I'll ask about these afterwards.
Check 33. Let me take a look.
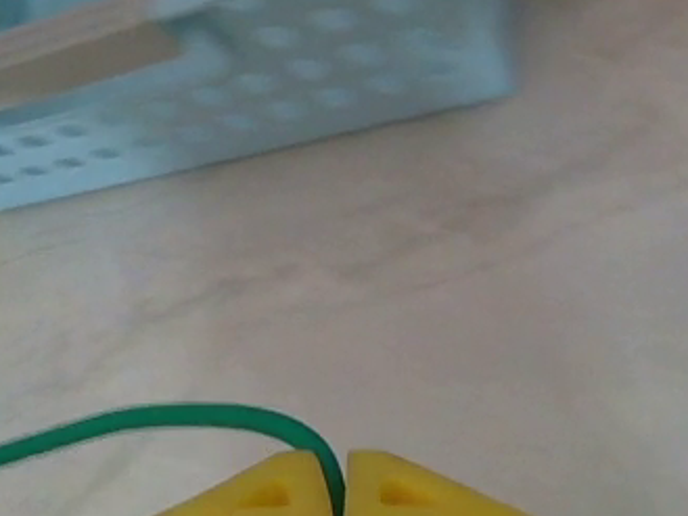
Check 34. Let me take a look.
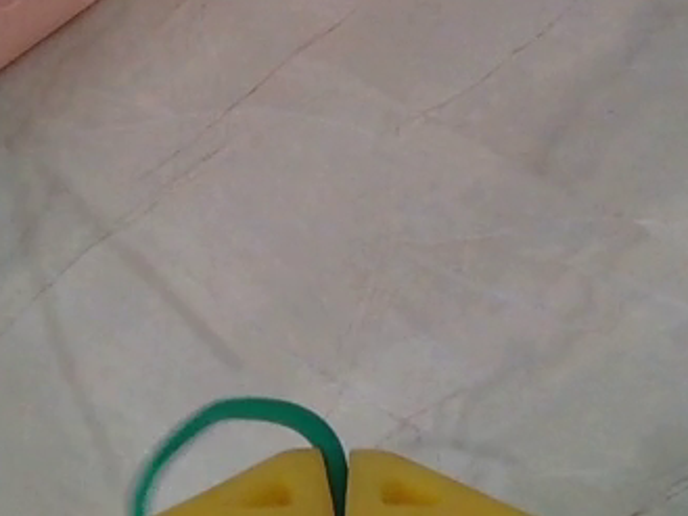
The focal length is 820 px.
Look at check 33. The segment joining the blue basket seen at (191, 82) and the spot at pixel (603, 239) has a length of 10.6 centimeters.
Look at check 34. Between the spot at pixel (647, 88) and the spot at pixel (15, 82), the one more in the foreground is the spot at pixel (647, 88).
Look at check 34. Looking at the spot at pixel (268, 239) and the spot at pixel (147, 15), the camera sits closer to the spot at pixel (268, 239).
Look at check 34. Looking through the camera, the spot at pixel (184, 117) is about 19.4 centimeters away.
